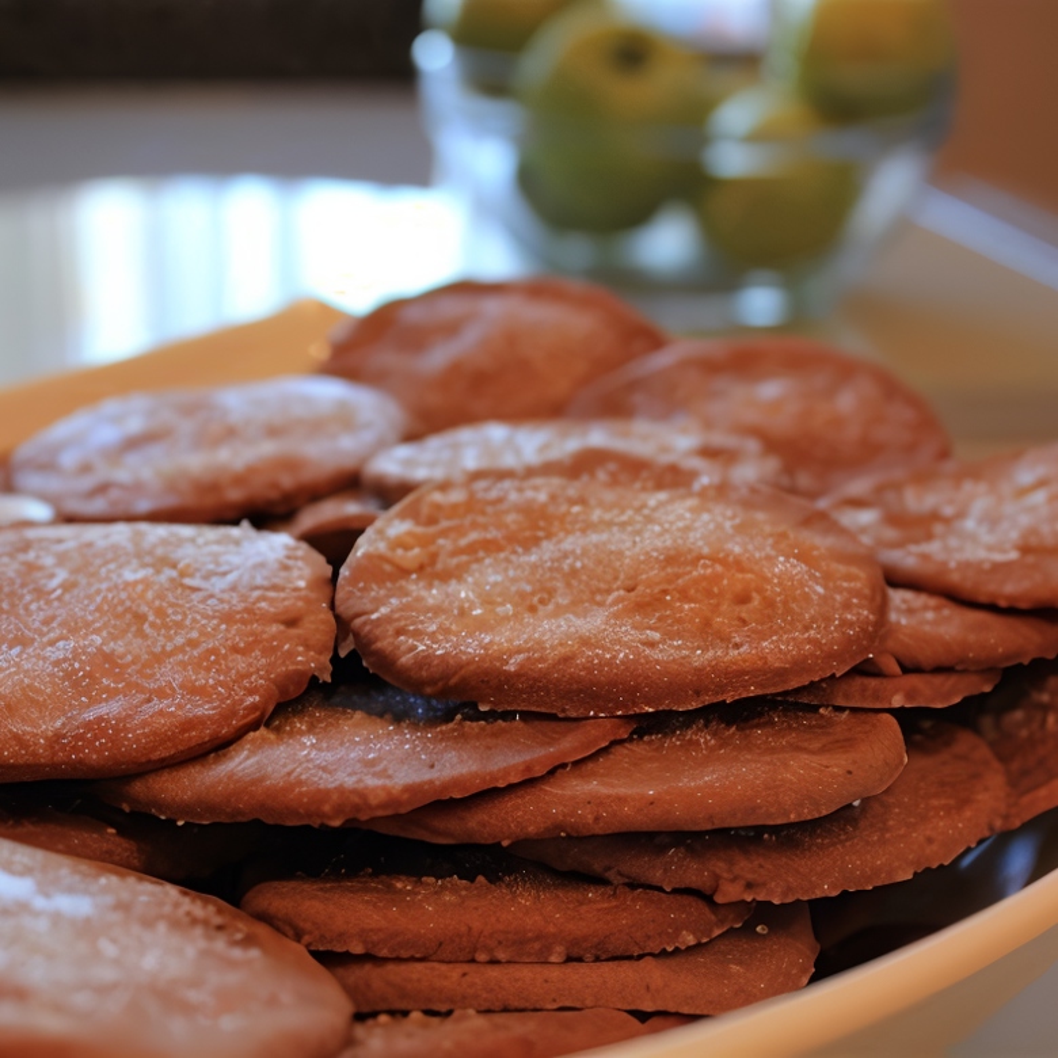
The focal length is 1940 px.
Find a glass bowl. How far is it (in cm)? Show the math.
Pixel: (677, 197)
Opposite edges: (433, 148), (885, 233)
Size in pixels = √((885 − 433)² + (233 − 148)²) = 460 px
Physical size ≈ 18.7 cm
Distance from the camera = focal length × physical size / size in pixels = 1940 × 18.7 / 460 = 78.9 cm
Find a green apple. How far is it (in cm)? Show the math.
Pixel: (772, 182)
Opposite edges: (757, 86), (786, 267)
Size in pixels = √((786 − 757)² + (267 − 86)²) = 183 px
Physical size ≈ 7.3 cm
Distance from the camera = focal length × physical size / size in pixels = 1940 × 7.3 / 183 = 77.4 cm
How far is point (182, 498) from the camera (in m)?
0.555
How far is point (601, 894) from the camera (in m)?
0.481
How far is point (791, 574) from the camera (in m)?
0.505
